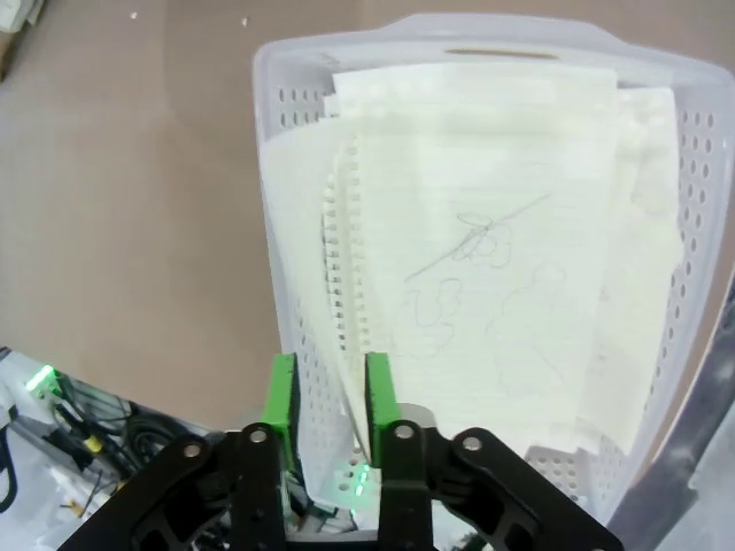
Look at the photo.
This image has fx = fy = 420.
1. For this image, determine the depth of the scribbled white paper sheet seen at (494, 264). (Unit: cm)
21.4
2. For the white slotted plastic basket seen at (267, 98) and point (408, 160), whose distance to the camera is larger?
point (408, 160)
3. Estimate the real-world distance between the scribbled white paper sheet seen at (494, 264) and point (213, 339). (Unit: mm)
238
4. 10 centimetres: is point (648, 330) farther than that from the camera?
yes
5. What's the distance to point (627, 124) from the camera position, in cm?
16.3
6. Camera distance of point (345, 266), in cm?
23.3
